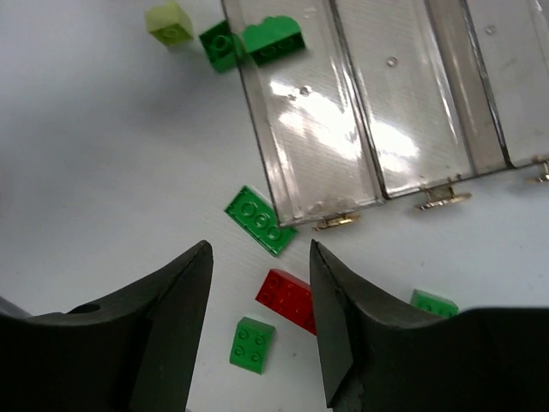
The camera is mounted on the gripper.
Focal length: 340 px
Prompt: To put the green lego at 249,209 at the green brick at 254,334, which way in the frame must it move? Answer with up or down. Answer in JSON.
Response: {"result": "down"}

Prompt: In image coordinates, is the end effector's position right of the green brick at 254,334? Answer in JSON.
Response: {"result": true}

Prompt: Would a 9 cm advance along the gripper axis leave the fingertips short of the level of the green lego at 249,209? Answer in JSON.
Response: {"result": true}

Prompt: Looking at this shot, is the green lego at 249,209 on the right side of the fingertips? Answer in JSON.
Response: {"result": false}

